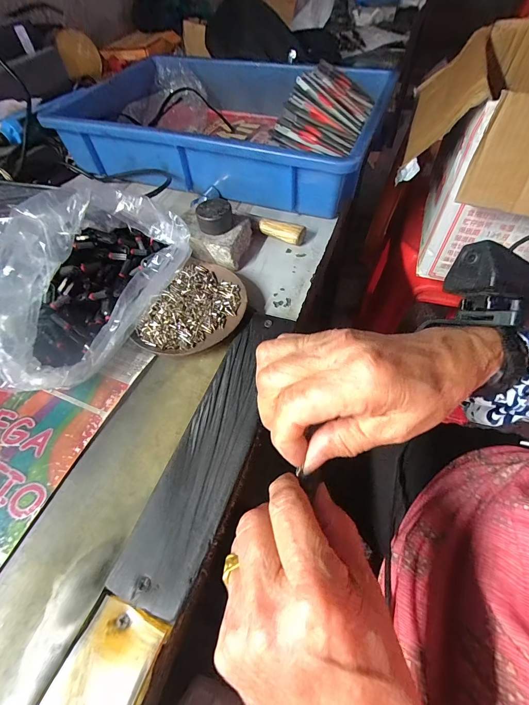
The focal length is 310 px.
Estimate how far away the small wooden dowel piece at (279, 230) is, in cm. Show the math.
Edges: (258, 226), (305, 236)
Physical size ≈ 5.7 cm
Apparent size = √((305 − 258)² + (236 − 226)²) = 48 px
Depth = focal length × physical size ÷ apparent size = 310 × 5.7 ÷ 48 = 36.8 cm
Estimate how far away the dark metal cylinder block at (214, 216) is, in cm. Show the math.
Edges: (195, 216), (234, 216)
Physical size ≈ 4.1 cm
Apparent size = 234 − 195 = 39 px
Depth = focal length × physical size ÷ apparent size = 310 × 4.1 ÷ 39 = 32.6 cm
